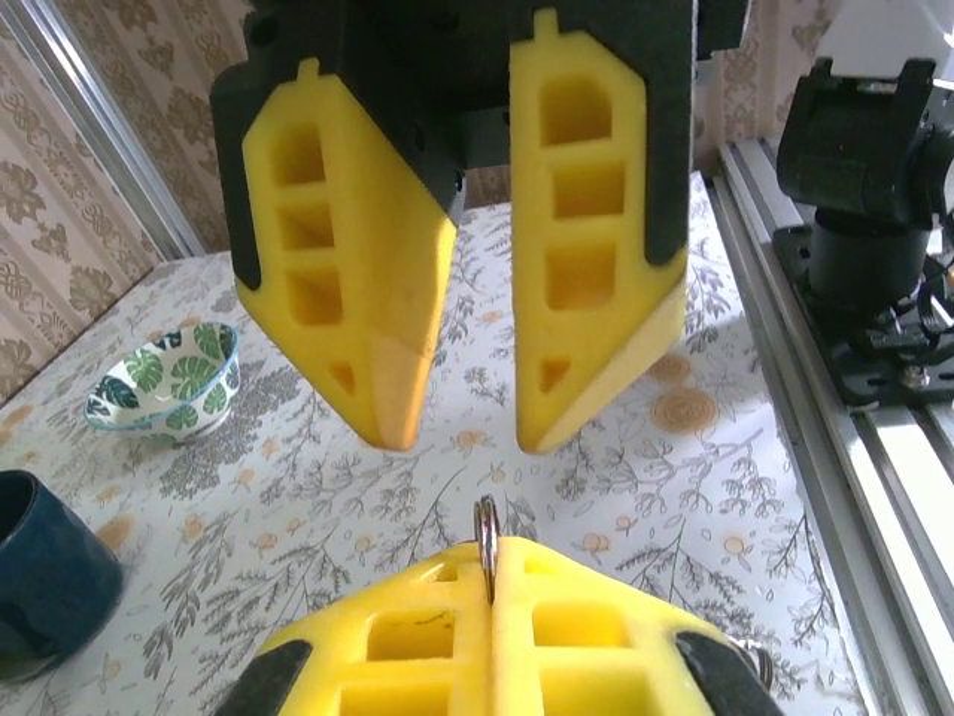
The leaf-patterned bowl: how wide? Answer in a sentence.
The real width of the leaf-patterned bowl is roughly 0.116 meters.
For the log: distance between the blue mug at [61, 578] and the leaf-patterned bowl at [170, 391]? Answer in a sentence.
The blue mug at [61, 578] and the leaf-patterned bowl at [170, 391] sit about 0.204 meters from each other.
What distance is the blue mug from the camera at? Answer in a sentence.
Measured from the camera, the blue mug is 0.314 meters away.
